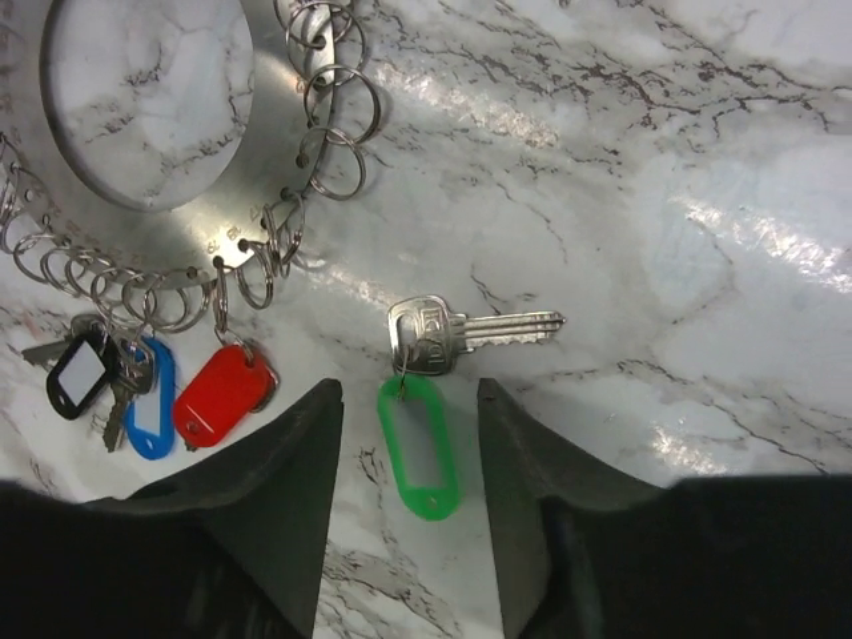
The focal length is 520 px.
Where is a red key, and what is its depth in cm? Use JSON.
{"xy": [229, 386], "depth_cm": 18.2}
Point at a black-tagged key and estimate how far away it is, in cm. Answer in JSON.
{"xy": [84, 372], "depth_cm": 20.3}
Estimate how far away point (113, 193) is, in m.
0.188
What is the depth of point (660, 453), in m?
0.148
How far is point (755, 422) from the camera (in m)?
0.140
